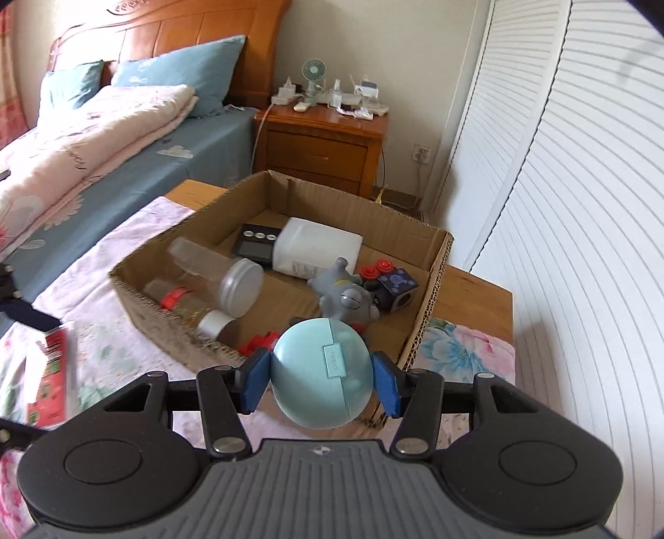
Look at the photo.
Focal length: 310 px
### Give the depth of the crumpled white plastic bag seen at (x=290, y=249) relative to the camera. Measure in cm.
Not visible

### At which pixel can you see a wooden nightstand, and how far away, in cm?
(x=322, y=141), 102.3 centimetres

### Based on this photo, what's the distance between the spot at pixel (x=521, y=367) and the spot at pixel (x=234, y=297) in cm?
45.3 centimetres

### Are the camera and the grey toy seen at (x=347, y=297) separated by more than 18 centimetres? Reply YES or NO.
YES

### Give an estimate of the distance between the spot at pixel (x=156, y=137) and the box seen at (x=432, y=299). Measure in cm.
98.4 centimetres

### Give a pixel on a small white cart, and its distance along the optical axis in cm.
Not in this picture

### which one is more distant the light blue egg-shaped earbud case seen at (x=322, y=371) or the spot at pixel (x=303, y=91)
The spot at pixel (x=303, y=91)

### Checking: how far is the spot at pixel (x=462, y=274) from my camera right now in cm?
39.0 centimetres

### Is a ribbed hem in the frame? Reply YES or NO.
NO

